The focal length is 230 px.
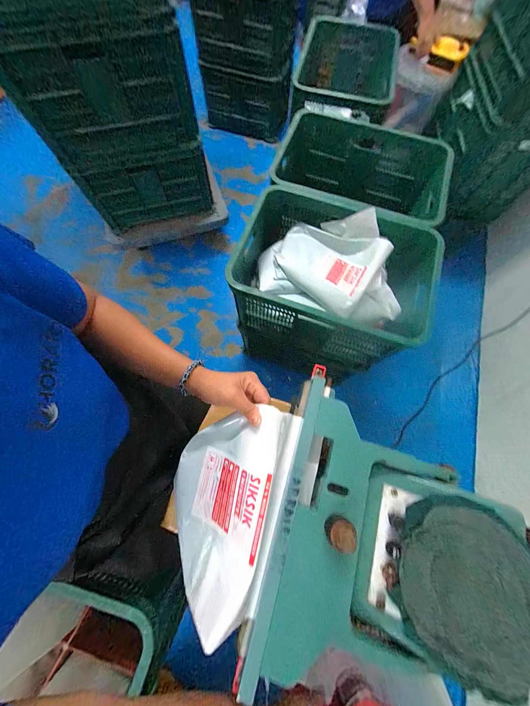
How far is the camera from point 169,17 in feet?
1.945

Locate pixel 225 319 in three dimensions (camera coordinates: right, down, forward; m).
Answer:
(-0.199, -0.172, 1.189)

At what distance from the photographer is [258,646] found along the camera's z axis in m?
0.262

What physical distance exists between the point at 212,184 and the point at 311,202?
25.74 inches

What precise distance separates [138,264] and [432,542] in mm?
1449

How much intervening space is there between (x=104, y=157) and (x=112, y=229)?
308 millimetres

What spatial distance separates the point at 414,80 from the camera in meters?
1.048

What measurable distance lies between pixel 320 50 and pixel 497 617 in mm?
1978

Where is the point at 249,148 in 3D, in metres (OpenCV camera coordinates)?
(-0.109, -1.425, 1.621)

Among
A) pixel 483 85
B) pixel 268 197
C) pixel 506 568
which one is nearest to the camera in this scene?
pixel 506 568

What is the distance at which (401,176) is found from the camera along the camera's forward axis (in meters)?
0.912

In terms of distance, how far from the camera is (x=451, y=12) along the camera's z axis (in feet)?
3.549

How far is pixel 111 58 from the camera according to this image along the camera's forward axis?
0.643 m

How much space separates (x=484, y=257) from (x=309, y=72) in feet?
4.263

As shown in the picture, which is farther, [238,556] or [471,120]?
[471,120]

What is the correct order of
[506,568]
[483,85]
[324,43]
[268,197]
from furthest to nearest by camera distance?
[324,43] → [483,85] → [268,197] → [506,568]

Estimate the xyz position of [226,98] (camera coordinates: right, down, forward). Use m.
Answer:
(-0.241, -1.605, 1.467)

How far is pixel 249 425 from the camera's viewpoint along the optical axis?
0.324 metres

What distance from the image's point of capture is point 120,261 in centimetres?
122.6

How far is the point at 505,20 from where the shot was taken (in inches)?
29.79

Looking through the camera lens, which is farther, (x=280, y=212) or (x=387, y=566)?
(x=280, y=212)

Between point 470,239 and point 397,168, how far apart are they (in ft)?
1.563

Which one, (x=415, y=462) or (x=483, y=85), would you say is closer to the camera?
(x=415, y=462)
